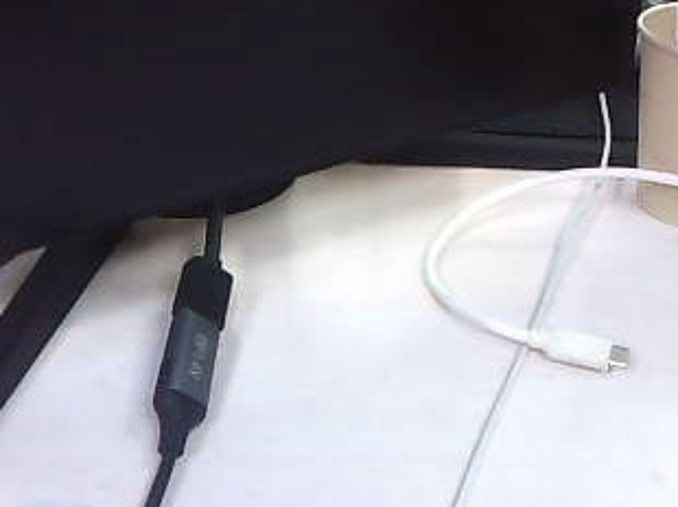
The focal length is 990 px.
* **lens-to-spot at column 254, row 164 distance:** 407 mm
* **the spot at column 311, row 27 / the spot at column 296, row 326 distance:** 119 mm
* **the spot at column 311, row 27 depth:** 383 mm
